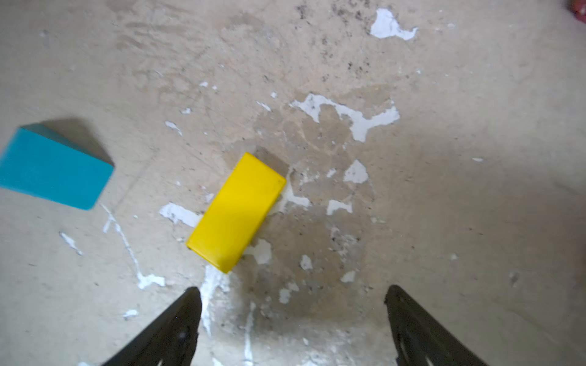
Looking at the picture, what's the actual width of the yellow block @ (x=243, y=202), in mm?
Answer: 28 mm, roughly.
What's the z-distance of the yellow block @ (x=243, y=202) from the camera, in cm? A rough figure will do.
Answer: Depth: 11 cm.
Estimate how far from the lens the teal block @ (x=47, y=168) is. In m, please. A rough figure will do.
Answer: Looks like 0.11 m.
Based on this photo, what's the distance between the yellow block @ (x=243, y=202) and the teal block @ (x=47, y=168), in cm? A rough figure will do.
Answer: Somewhere around 11 cm.
